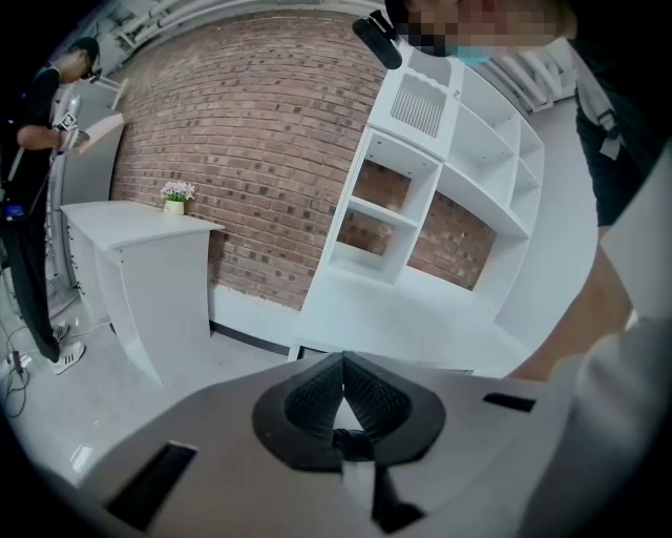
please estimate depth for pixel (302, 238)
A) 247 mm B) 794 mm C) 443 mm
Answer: B) 794 mm
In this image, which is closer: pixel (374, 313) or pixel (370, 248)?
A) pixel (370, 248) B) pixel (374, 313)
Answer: B) pixel (374, 313)
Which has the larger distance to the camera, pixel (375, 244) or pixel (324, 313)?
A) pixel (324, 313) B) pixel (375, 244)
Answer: B) pixel (375, 244)
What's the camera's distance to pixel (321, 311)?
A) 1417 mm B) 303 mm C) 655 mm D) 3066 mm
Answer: B) 303 mm
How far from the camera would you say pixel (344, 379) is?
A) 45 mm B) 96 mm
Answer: B) 96 mm
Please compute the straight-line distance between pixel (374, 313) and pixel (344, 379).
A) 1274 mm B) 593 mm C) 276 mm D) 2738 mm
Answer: C) 276 mm
